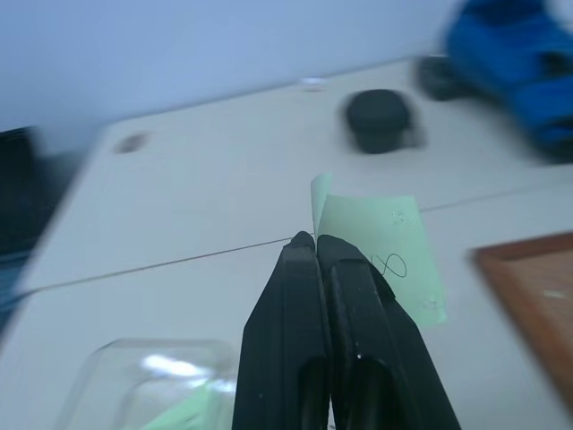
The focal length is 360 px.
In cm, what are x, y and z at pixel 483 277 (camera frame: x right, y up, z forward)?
(15.7, -4.8, 27.8)

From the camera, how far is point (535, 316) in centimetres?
24.5

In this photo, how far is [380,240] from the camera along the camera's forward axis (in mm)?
118

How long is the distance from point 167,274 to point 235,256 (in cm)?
6.9

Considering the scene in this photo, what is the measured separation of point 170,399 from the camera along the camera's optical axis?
252 mm

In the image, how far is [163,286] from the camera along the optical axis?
335 millimetres

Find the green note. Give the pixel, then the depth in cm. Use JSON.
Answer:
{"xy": [381, 255], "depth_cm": 11.6}

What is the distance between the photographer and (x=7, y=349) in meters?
0.31

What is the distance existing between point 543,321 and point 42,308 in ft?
1.42

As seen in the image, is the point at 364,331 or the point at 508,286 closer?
the point at 364,331

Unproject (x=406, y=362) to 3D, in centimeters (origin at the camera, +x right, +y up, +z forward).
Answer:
(2.0, -2.5, 5.9)

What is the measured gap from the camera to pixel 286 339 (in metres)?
0.06

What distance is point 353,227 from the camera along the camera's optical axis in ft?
0.39

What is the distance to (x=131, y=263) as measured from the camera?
365 millimetres

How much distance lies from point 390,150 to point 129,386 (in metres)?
0.36

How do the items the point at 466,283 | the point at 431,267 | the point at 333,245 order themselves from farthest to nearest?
the point at 466,283, the point at 431,267, the point at 333,245

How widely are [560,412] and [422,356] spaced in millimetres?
214

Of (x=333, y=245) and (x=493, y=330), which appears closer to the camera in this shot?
(x=333, y=245)
